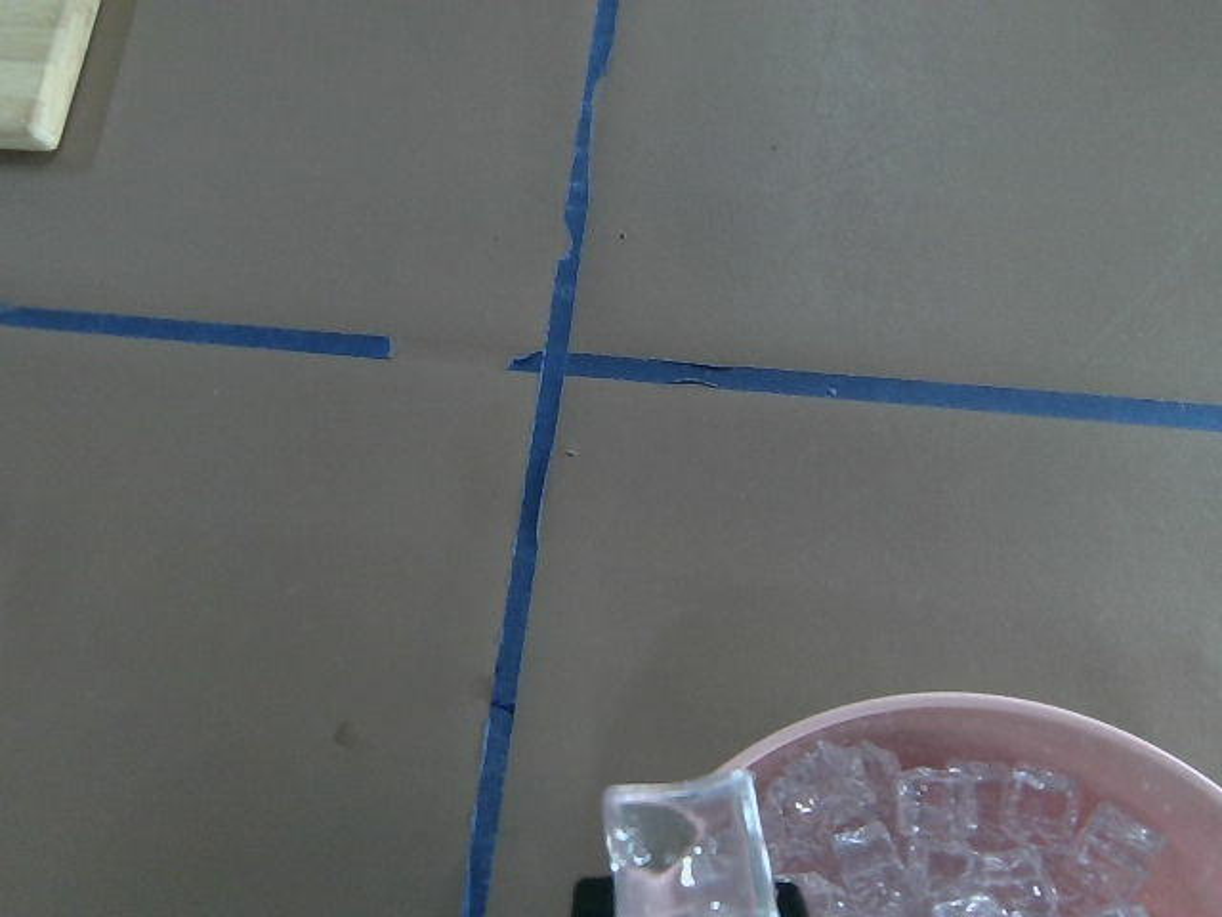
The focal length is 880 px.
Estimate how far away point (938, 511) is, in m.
0.338
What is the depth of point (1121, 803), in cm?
25.6
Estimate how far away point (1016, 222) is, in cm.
35.6
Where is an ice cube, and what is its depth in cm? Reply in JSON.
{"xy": [1041, 797], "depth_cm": 26.9}
